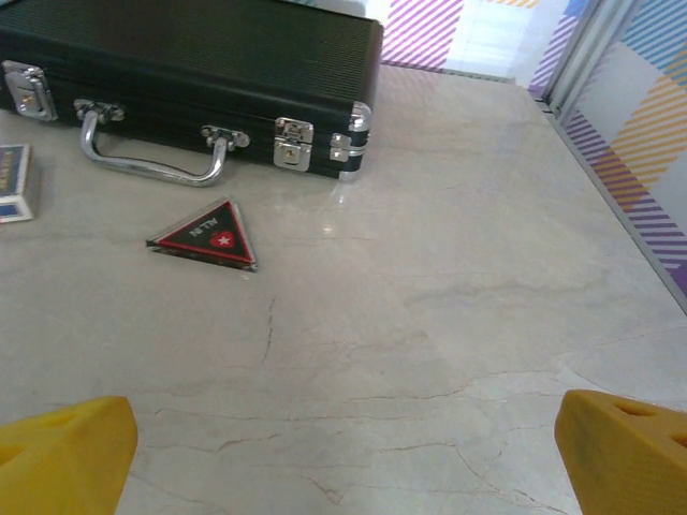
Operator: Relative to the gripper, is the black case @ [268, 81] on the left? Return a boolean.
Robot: true
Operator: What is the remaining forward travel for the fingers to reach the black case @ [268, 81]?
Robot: 10.1 in more.
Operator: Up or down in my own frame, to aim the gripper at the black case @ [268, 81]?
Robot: It's up.
